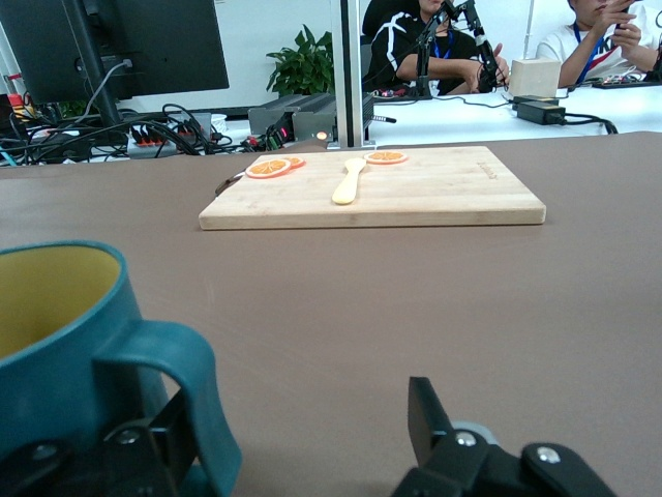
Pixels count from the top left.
[request] I'm the arm. In my wrist camera, how far is the cup above or below where I'm pointing? Round it. Tell me briefly.
[reply] 4 cm up in the tool frame.
[request] How far is the cutting board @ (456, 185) from where the fingertips are? Round it. Tell me briefly.
[reply] Around 32 cm to the cutting board.
